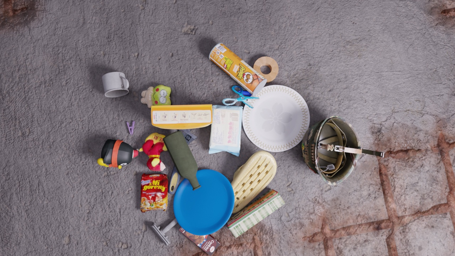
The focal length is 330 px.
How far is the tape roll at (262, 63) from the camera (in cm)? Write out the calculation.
Edges: (258, 58), (276, 76)
Real span ≈ 9.5 cm
Span in pixels = √((276 - 258)² + (76 - 58)²) = 25 px
Depth = focal length · real span / span in pixels = 330 · 9.5 / 25 = 125.4 cm
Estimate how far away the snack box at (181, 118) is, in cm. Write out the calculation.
Edges: (151, 117), (212, 116)
Real span ≈ 20.8 cm
Span in pixels = √((212 - 151)² + (117 - 116)²) = 61 px
Depth = focal length · real span / span in pixels = 330 · 20.8 / 61 = 112.5 cm
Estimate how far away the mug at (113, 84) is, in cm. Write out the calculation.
Edges: (102, 84), (129, 84)
Real span ≈ 9.3 cm
Span in pixels = 129 - 102 = 27 px
Depth = focal length · real span / span in pixels = 330 · 9.3 / 27 = 113.7 cm
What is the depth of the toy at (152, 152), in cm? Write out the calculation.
Edges: (154, 132), (154, 171)
Real span ≈ 13.6 cm
Span in pixels = 171 - 132 = 39 px
Depth = focal length · real span / span in pixels = 330 · 13.6 / 39 = 115.1 cm
